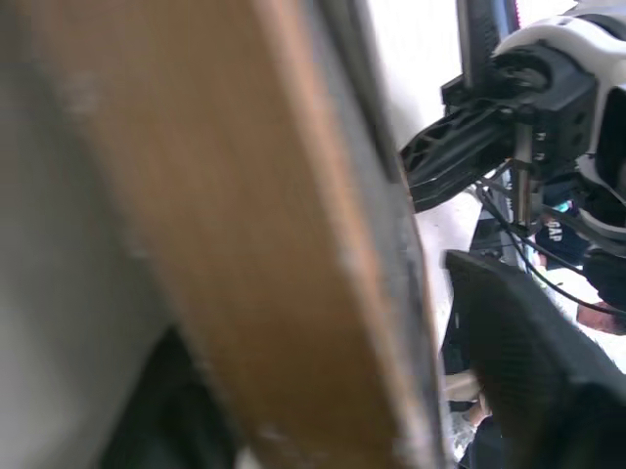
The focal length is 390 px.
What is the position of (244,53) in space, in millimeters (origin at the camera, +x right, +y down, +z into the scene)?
(-7, -19, 40)

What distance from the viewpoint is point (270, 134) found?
42 mm

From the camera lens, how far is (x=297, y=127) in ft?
0.134

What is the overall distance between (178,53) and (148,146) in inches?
0.53

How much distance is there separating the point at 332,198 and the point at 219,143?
14 millimetres

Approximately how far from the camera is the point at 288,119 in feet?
0.135

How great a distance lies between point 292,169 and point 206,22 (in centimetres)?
1.7

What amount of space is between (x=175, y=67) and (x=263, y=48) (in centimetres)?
1.0

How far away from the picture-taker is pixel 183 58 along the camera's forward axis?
0.135 feet

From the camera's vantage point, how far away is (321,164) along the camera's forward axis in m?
0.043

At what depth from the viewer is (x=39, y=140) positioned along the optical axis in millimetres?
64

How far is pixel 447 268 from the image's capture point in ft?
0.290

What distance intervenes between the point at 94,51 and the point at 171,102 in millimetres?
11

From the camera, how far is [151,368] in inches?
2.52

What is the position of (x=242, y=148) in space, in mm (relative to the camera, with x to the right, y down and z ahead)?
(-8, -10, 43)

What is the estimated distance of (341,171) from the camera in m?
0.045

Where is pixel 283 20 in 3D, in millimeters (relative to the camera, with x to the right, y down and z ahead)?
(-3, -22, 38)
